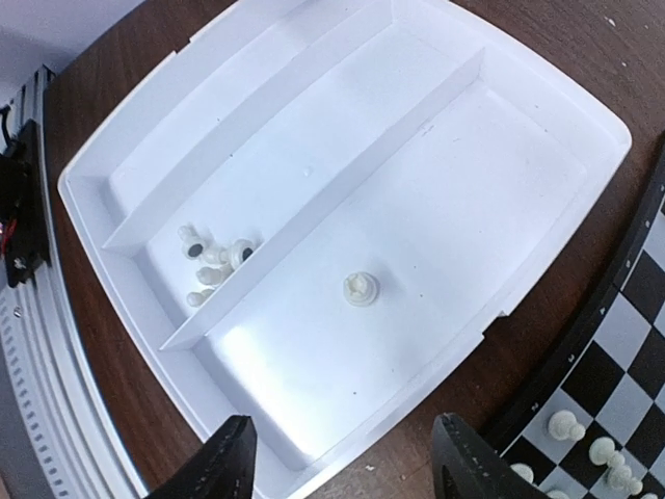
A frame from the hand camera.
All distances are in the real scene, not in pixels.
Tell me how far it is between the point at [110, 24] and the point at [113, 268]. 34.9 centimetres.
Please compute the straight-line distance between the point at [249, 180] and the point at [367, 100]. 9.2 centimetres.
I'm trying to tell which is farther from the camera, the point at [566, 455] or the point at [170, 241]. The point at [170, 241].
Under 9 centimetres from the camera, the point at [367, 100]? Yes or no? No.
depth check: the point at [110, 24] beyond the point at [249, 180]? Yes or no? Yes.
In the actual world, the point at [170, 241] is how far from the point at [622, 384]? 29.0 centimetres.
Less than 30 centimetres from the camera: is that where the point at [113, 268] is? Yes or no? Yes.
